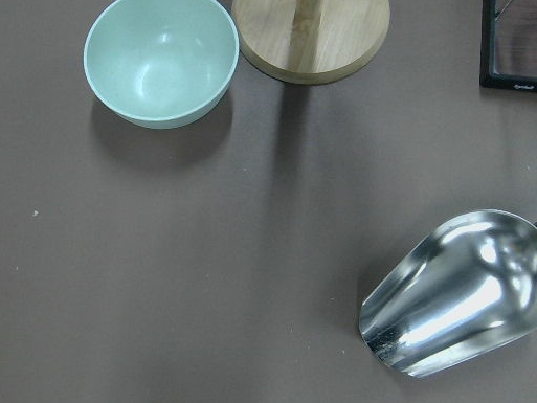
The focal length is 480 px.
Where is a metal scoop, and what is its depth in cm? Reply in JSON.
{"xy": [459, 298], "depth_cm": 36.5}
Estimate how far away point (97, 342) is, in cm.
40.9
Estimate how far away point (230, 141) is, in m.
0.444
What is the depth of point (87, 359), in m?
0.406
